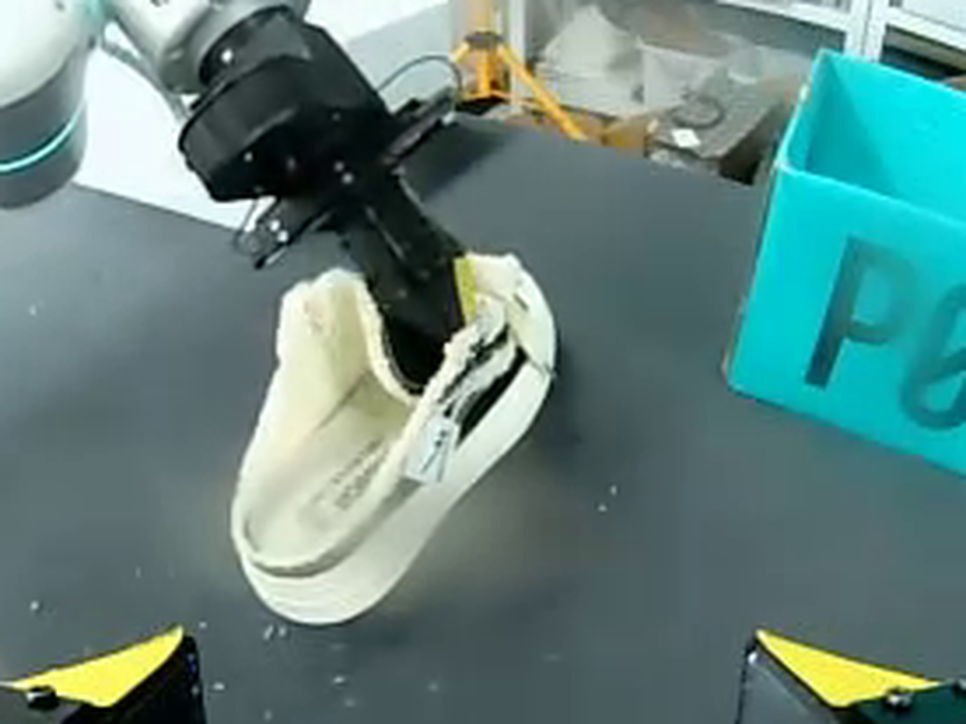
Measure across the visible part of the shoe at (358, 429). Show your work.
Actual size ≈ 12.2 cm
Edge pixels: (264, 405), (491, 463)
Size in the image = √((491 - 264)² + (463 - 405)²) = 234 px
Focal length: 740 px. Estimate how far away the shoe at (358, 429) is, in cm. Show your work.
Depth = focal length · actual size / size in the image = 740 · 12.2 / 234 = 38.6 cm
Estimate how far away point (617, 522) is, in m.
0.377
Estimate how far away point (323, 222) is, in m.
0.349
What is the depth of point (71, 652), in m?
0.319
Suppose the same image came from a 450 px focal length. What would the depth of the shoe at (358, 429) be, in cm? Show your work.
Depth = focal length · actual size / size in the image = 450 · 12.2 / 234 = 23.5 cm
